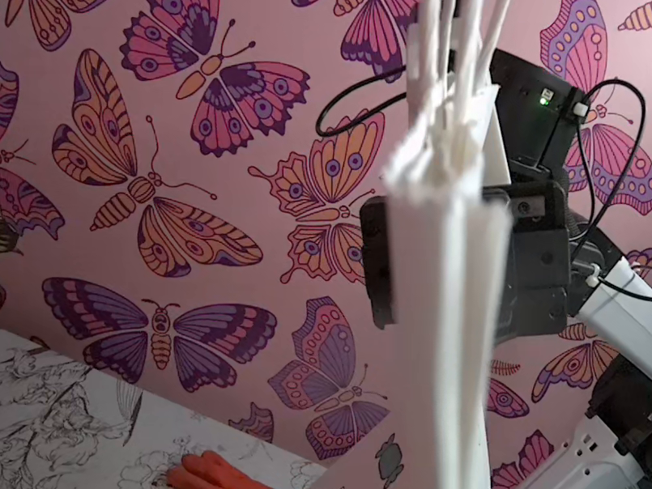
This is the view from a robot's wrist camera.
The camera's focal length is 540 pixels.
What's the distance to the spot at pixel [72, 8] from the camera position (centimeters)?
75.1

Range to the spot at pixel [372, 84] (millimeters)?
699

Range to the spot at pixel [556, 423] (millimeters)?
781

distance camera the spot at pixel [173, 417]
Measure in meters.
0.793

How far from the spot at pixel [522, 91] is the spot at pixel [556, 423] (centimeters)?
63.7

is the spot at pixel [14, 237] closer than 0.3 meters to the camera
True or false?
false

